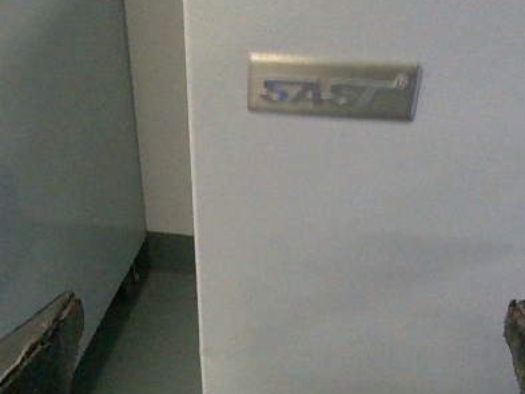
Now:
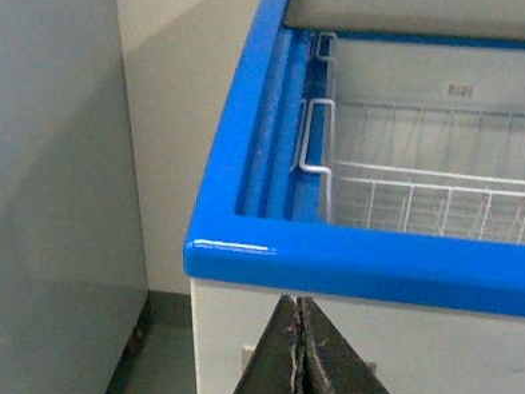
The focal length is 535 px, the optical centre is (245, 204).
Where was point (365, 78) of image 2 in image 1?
hidden
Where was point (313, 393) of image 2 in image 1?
on the gripper
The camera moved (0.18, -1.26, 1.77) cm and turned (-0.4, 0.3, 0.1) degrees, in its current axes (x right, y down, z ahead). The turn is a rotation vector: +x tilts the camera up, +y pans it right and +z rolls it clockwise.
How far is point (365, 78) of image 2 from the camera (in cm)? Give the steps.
Match in image 1: hidden, so can't triangulate
Estimated depth ~ 73.6 cm
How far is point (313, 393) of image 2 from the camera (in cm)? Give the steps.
Match in image 1: it moves with the camera, so can't triangulate
Estimated depth ~ 8.0 cm
